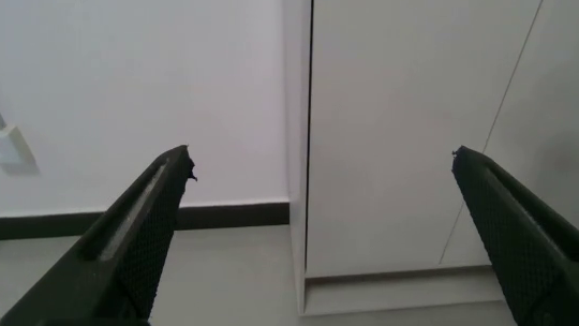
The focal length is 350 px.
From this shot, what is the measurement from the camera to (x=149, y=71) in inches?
23.77

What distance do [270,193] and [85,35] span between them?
445mm

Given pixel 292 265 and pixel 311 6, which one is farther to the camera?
pixel 292 265

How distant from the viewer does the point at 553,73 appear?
39.4 centimetres

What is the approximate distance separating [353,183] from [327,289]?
311mm

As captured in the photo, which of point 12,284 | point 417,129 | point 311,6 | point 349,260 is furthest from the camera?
point 12,284

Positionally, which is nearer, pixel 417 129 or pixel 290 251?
pixel 417 129

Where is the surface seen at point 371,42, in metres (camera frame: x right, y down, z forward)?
(0.084, -0.123, 0.355)

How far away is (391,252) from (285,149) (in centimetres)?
28.4

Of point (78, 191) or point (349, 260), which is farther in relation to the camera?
point (78, 191)

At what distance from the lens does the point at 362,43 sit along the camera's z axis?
35.4cm

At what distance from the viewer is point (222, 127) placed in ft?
2.198

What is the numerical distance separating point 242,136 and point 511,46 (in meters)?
0.463

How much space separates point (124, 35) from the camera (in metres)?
0.571

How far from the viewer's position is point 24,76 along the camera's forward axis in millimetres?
591

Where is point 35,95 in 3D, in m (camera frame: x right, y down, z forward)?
(-0.444, -0.117, 0.609)

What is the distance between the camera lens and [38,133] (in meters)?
0.646

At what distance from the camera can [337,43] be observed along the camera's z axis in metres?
0.351

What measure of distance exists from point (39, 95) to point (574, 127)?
0.829 meters

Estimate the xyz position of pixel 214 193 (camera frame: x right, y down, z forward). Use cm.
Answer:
(-16.1, 6.6, 75.3)

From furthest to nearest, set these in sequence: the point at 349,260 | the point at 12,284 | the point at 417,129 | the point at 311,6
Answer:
the point at 12,284 → the point at 349,260 → the point at 417,129 → the point at 311,6

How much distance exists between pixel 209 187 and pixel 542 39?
610mm

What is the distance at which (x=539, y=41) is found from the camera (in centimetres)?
37.1
